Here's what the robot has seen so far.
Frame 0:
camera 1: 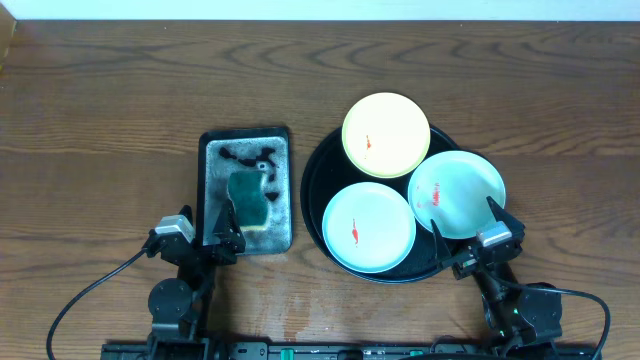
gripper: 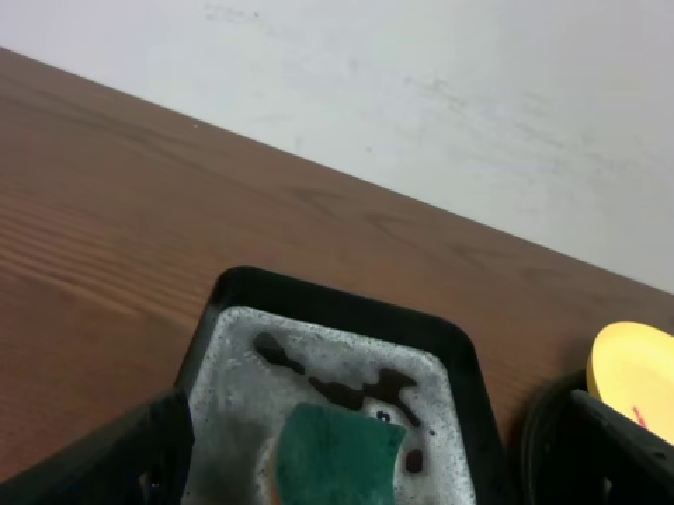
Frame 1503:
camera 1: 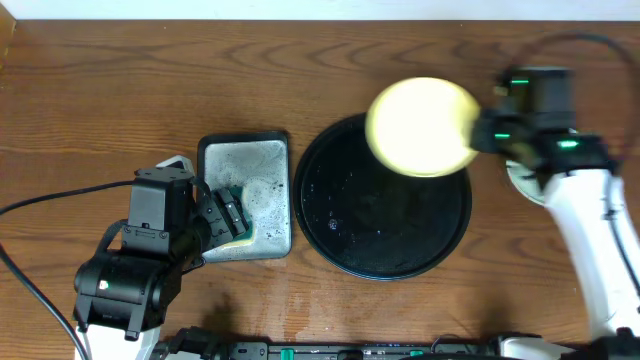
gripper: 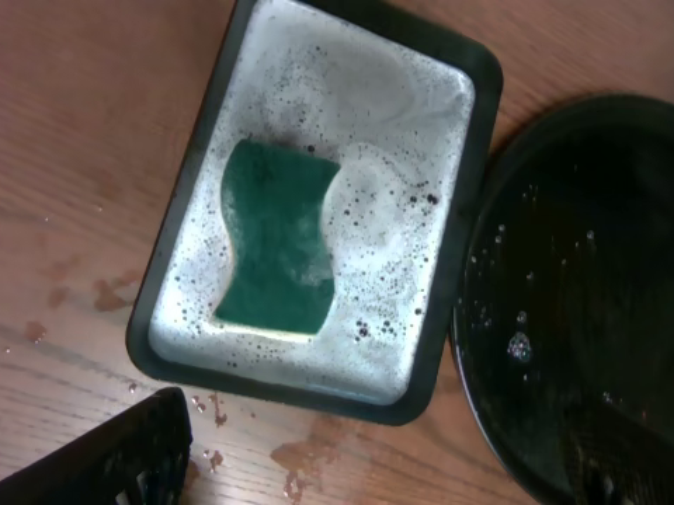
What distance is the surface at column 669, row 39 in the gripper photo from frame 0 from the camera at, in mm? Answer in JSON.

{"result_mm": 486}

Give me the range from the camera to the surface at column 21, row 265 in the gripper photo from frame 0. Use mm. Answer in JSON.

{"result_mm": 311}

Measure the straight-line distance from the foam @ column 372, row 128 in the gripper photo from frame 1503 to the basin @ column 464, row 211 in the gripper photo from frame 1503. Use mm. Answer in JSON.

{"result_mm": 91}

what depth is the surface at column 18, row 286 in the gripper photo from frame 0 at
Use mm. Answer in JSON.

{"result_mm": 296}

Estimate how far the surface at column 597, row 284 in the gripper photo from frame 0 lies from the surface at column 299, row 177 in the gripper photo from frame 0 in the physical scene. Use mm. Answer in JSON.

{"result_mm": 419}

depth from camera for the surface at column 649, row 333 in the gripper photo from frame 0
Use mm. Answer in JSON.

{"result_mm": 415}

